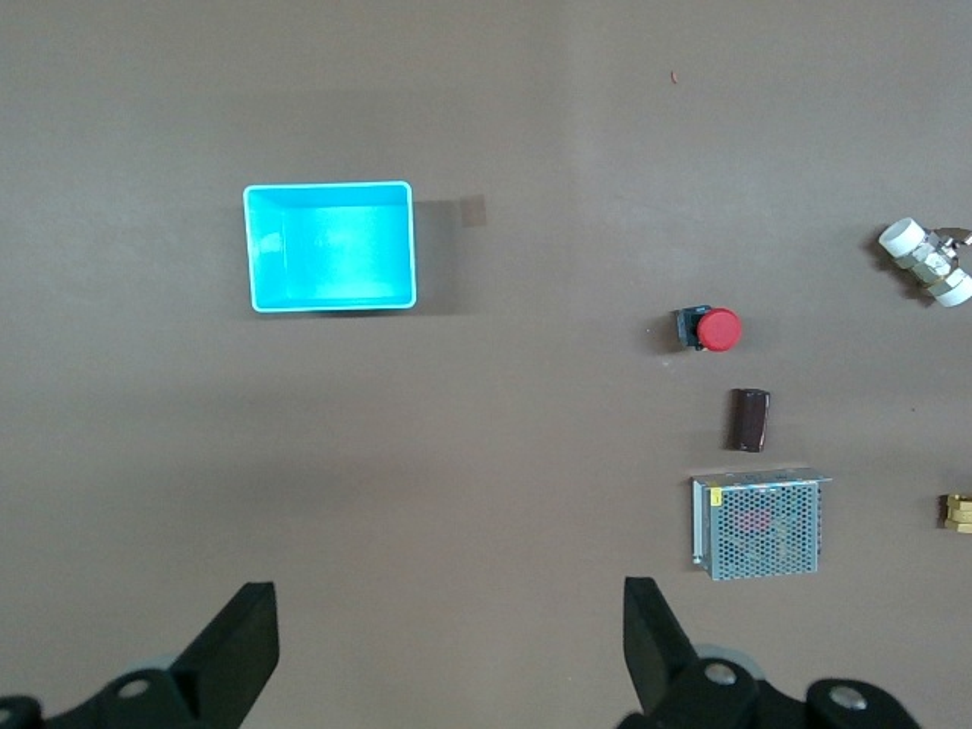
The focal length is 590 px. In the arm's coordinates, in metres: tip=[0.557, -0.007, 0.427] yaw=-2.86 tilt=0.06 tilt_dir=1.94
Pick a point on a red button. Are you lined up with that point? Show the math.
Red button: at (717, 328)
Going straight down, the gripper lands at: (478, 371)
Gap right in the image ≈ 0.213 m
Gap up in the image ≈ 0.044 m
Image right, in the arm's axes = (cos(yaw), sin(yaw)) = (cos(-2.86), sin(-2.86)) = (-0.961, -0.278)
Image up, in the arm's axes = (-sin(yaw), cos(yaw)) = (0.278, -0.961)
Move = gap right × image right + gap up × image up = 0.213 × (-0.961, -0.278) + 0.044 × (0.278, -0.961) = (-0.192, -0.101) m
New position = tip + move = (0.557, -0.007) + (-0.192, -0.101) = (0.365, -0.108) m
Distance to move = √((-0.192)² + (-0.101)²) = 0.217 m
Lined up (within 0.02 m)? 0.217 ≥ 0.02, so no
